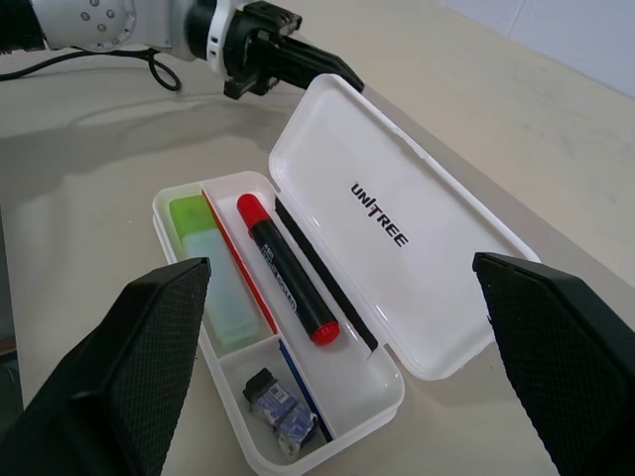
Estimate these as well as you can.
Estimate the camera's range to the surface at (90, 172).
0.321 m.
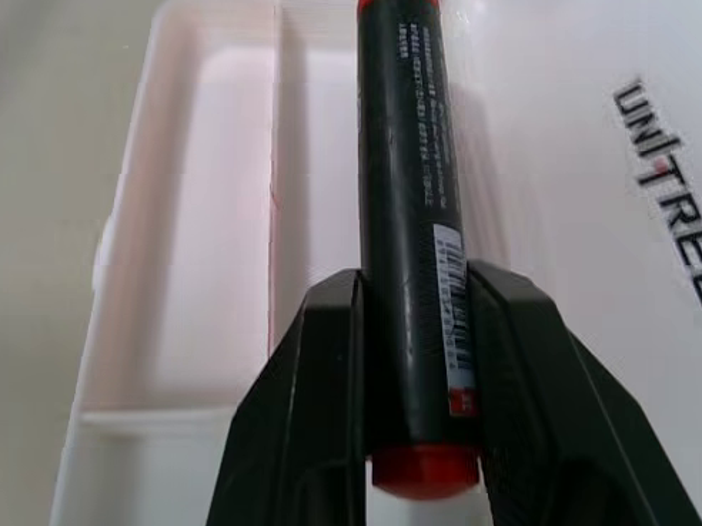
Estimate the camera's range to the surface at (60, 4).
0.208 m.
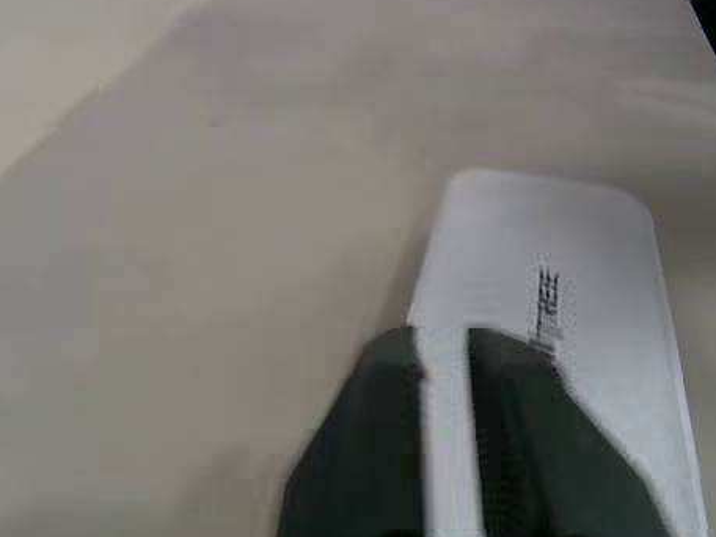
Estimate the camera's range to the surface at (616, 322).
0.191 m.
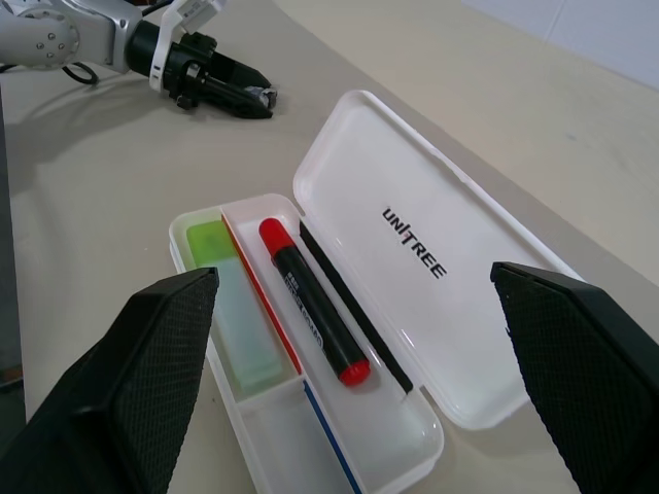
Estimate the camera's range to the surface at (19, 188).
0.318 m.
